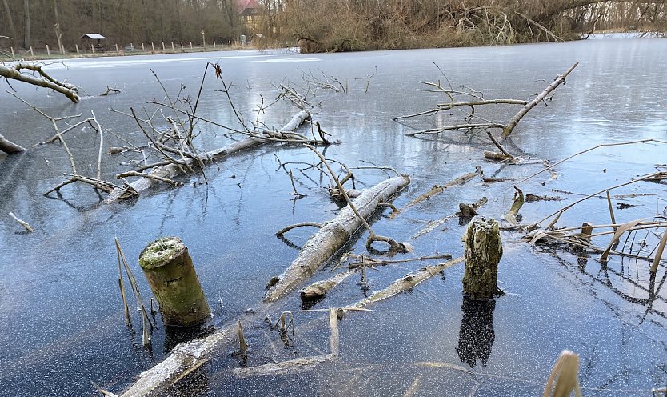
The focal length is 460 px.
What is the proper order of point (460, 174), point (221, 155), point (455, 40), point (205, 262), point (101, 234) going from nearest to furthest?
point (205, 262) → point (101, 234) → point (460, 174) → point (221, 155) → point (455, 40)

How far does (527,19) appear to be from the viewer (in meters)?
22.3

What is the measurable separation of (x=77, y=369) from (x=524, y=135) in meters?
5.35

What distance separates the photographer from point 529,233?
3.02m

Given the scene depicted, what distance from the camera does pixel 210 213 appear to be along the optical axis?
12.6 feet

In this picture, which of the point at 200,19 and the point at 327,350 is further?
the point at 200,19

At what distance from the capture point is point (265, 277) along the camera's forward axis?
2.75 metres

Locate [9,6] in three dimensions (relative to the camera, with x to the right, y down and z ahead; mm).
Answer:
(-30671, -18236, 43594)

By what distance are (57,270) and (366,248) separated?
200 cm

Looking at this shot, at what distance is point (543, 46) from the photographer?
68.3 feet

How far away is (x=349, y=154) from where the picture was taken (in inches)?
211

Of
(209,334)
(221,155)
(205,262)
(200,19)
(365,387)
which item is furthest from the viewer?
(200,19)

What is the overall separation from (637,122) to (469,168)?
9.34ft

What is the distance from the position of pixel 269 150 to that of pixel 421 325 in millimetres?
4116

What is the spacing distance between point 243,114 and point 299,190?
4.05 meters

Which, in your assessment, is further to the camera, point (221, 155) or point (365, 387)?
point (221, 155)

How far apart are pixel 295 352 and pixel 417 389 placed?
21.8 inches

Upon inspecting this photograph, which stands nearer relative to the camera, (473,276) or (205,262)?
(473,276)

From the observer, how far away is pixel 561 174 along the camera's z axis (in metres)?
4.23

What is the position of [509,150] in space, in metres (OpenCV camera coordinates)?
(1.96, -0.53, 5.14)

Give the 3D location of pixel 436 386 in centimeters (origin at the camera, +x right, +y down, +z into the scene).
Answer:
(41, 75, 182)

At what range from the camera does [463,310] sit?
231 cm

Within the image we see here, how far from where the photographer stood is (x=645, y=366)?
1.88m
